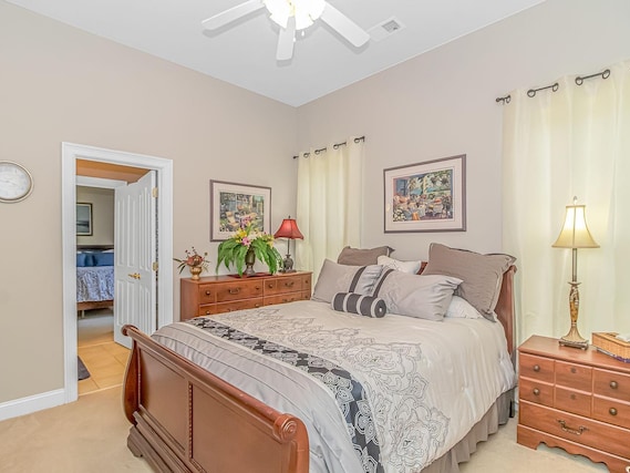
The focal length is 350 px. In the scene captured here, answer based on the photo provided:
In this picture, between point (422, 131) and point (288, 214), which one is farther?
point (288, 214)

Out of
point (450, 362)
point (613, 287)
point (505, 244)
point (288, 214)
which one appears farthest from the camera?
point (288, 214)

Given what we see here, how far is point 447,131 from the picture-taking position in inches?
132

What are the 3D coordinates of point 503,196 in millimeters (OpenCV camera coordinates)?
(1527, -325, 2943)

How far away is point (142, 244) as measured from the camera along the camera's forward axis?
383 centimetres

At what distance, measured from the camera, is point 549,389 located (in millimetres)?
2245

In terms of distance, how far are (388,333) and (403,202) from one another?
186 centimetres

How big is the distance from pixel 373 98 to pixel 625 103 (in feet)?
7.12

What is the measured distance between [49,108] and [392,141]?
10.4 ft

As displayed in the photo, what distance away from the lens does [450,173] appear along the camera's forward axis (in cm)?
331

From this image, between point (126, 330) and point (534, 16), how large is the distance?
12.5 feet

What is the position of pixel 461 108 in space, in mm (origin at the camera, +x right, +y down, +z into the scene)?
(1320, -1166, 3262)

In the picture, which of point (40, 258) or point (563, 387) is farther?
point (40, 258)

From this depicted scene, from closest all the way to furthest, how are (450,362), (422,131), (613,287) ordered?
(450,362)
(613,287)
(422,131)

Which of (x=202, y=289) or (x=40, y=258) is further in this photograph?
(x=202, y=289)

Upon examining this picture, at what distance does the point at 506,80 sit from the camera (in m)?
2.99

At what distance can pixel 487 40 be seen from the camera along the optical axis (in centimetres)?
309

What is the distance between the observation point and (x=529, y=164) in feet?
9.21

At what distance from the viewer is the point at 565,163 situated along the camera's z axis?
266cm

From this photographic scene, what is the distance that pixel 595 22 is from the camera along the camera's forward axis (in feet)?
8.45

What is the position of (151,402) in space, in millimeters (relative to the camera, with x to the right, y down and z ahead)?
(-1001, 1012, 2109)

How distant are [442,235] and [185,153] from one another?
2746 millimetres

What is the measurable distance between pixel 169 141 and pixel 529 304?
11.8 ft
